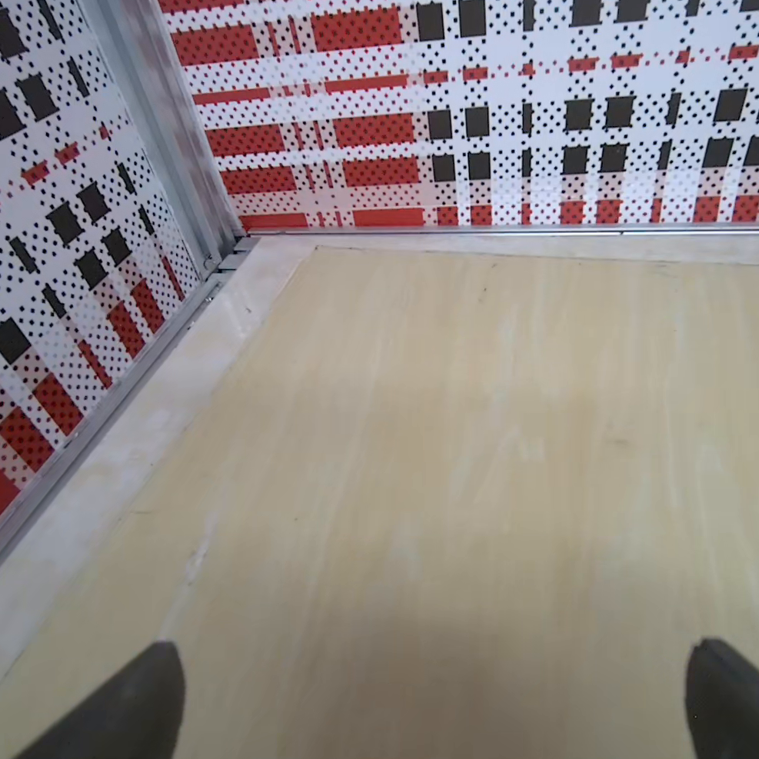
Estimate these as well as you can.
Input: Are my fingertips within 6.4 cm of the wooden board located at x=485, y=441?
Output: no
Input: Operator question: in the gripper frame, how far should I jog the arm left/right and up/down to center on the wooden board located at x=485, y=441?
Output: right: 2.5 cm, then down: 4.7 cm
